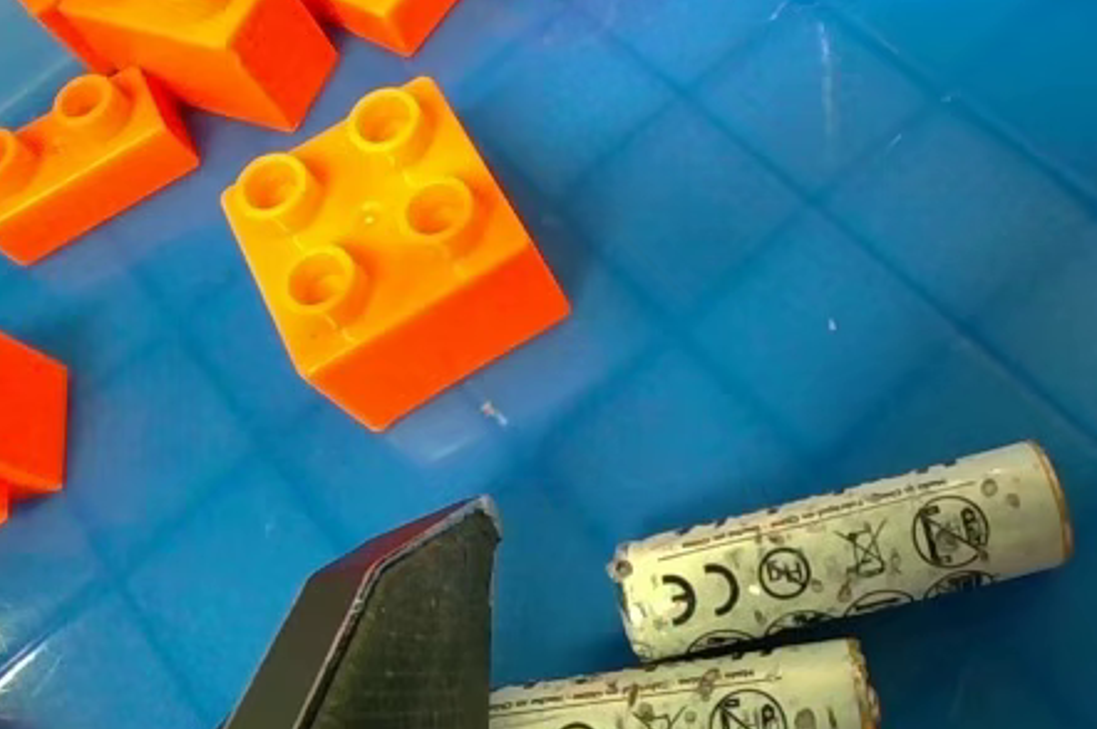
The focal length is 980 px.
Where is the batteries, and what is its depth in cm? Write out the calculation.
Pixel: (840, 549)
Edge pixels: (622, 608), (1062, 498)
Apparent span = √((1062 − 622)² + (608 − 498)²) = 454 px
Real span ≈ 5.0 cm
Depth = focal length × real span ÷ apparent span = 980 × 5.0 ÷ 454 = 10.8 cm
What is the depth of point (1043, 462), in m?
0.106
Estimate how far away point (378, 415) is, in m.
0.133
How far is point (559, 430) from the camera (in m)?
0.132
